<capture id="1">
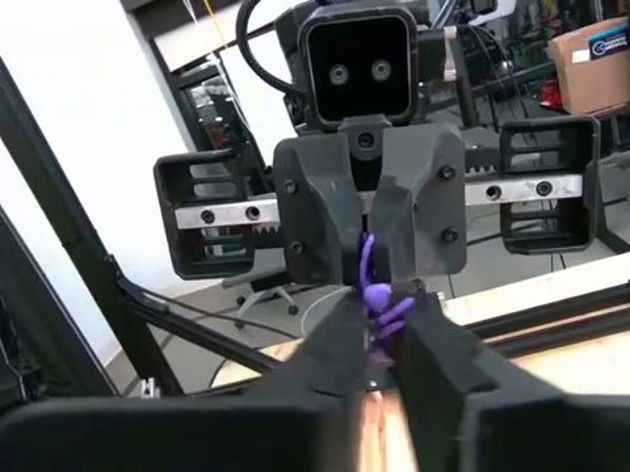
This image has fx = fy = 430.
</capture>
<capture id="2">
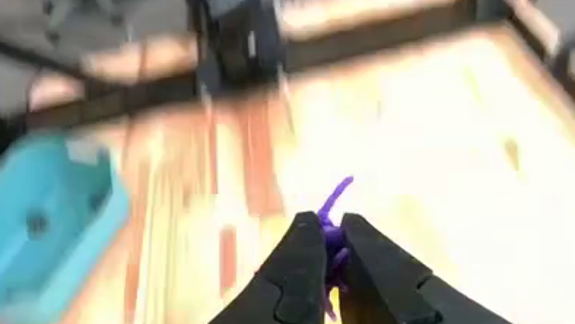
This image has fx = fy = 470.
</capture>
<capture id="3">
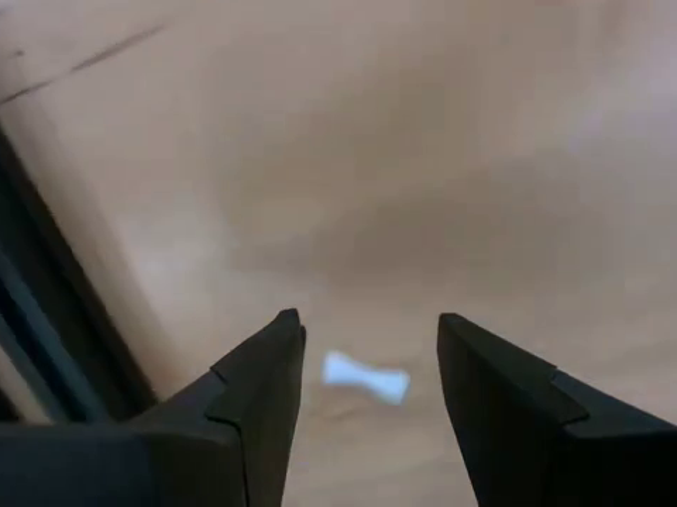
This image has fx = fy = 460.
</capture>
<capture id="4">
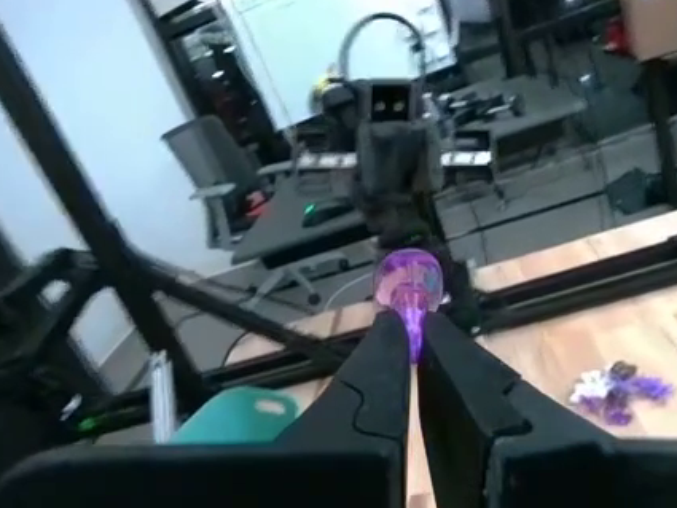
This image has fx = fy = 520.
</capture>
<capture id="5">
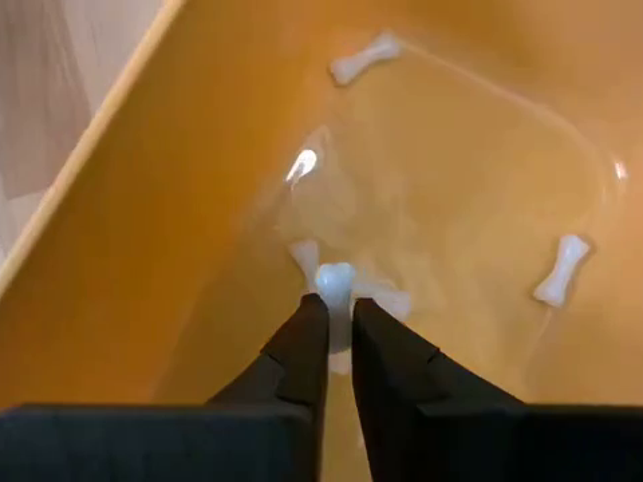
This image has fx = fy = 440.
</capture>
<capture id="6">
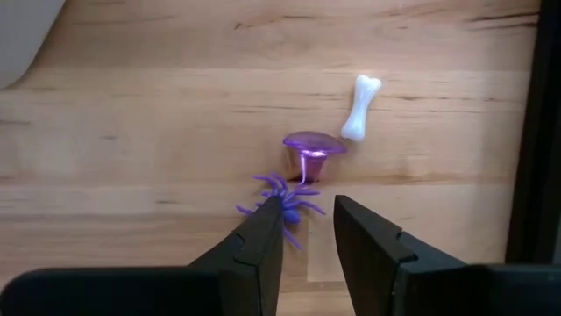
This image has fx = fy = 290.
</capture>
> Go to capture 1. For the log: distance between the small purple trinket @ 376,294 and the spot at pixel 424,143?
Just about 0.079 meters.
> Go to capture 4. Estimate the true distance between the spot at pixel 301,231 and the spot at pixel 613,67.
Roughly 2.871 meters in a straight line.
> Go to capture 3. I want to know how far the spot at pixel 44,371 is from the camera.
Around 0.129 meters.
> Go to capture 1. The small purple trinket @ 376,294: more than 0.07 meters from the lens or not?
yes
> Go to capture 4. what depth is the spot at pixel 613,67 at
Its depth is about 3.074 meters.
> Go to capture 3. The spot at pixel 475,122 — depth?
Maybe 0.108 meters.
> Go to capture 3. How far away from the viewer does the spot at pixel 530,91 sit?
I'd estimate 0.104 meters.
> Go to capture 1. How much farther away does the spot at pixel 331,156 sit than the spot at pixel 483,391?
0.106 meters farther.
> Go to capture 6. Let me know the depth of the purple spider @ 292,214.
It's about 0.116 meters away.
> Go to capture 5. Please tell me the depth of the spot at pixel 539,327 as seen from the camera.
It's roughly 0.150 meters from the lens.
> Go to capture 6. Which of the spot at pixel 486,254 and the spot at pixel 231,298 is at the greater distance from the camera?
The farther one is the spot at pixel 486,254.
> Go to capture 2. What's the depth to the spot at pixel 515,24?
Roughly 0.625 meters.
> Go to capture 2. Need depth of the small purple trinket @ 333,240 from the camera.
0.092 meters from the camera.
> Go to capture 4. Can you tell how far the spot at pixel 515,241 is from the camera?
Its depth is about 2.617 meters.
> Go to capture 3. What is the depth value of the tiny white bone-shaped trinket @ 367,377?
0.133 meters.
